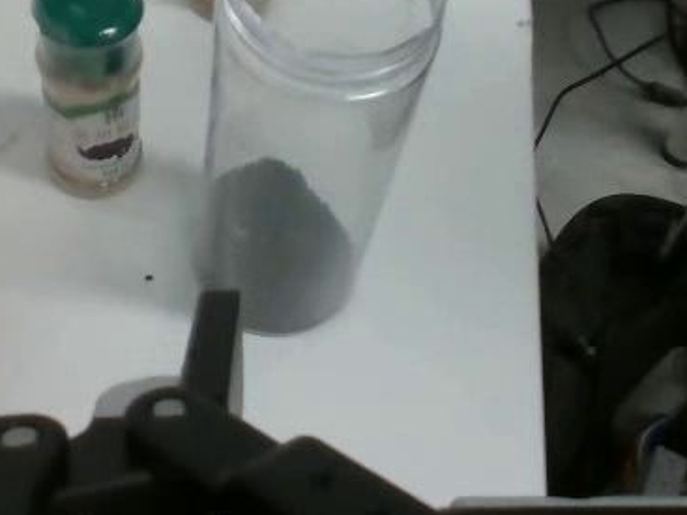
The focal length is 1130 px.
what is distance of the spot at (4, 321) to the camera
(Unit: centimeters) 42.4
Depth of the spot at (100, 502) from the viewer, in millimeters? 126
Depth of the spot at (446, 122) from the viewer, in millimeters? 493
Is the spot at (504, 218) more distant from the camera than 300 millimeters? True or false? True
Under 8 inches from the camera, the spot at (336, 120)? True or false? False
